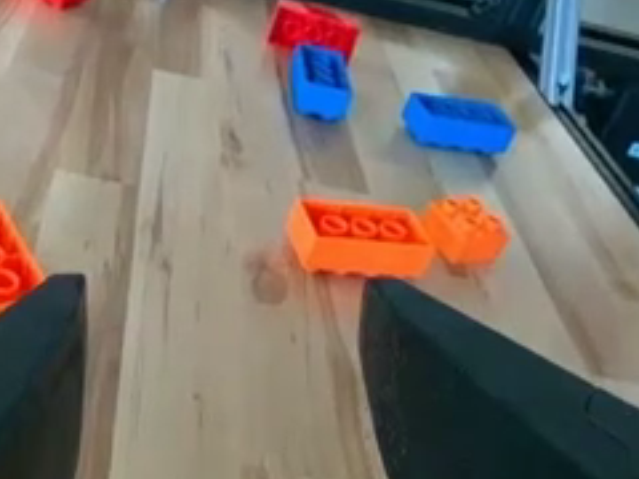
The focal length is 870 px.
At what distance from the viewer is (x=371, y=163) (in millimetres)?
545

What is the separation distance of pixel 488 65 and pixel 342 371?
1.486ft

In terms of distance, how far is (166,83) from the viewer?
0.541 m

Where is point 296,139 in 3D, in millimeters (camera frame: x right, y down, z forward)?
(-15, -62, 537)

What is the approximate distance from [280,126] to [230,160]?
0.216 feet

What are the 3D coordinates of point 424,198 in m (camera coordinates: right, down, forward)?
(0.060, -0.025, 0.531)

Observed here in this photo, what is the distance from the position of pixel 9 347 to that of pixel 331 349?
31.3cm

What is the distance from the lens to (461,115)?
589 millimetres

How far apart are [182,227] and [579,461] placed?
0.364 meters

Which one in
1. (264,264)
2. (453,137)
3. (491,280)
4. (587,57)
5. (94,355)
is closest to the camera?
(94,355)

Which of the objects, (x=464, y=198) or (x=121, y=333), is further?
(x=464, y=198)

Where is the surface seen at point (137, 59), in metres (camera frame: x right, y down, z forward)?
(-0.121, -0.120, 0.557)

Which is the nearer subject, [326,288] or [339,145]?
[326,288]

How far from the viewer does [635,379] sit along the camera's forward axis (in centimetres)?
44.9

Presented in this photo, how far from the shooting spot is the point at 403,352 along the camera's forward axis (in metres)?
0.098

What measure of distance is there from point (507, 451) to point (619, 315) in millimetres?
434

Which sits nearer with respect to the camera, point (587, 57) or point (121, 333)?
point (121, 333)

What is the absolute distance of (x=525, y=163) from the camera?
2.021ft

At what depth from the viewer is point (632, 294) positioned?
0.514m

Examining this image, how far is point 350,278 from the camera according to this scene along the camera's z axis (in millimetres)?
437

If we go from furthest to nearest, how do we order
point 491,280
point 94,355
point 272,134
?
point 272,134, point 491,280, point 94,355

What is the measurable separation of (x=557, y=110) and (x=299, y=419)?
0.453m

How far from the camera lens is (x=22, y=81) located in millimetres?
486
